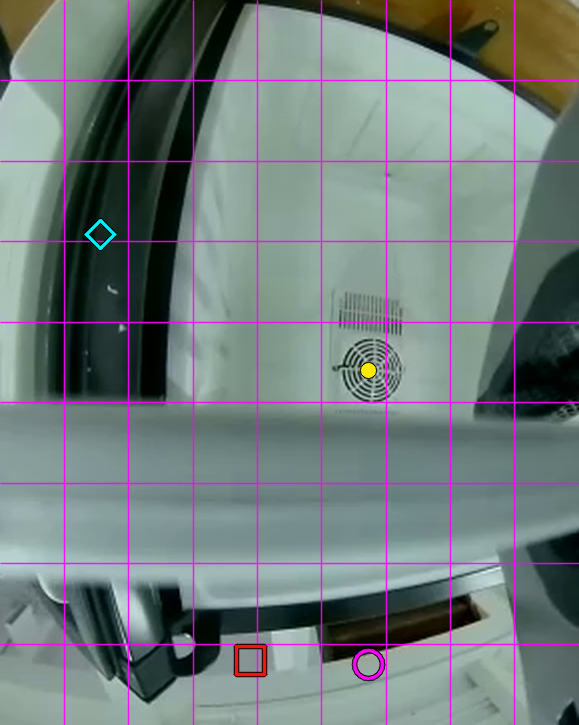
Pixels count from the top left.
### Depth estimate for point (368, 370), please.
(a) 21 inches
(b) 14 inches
b

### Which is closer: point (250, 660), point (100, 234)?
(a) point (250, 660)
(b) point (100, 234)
b

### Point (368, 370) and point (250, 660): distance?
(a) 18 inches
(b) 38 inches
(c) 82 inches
c

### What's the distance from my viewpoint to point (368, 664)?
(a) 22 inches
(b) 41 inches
b

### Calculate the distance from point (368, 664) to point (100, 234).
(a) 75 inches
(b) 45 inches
a

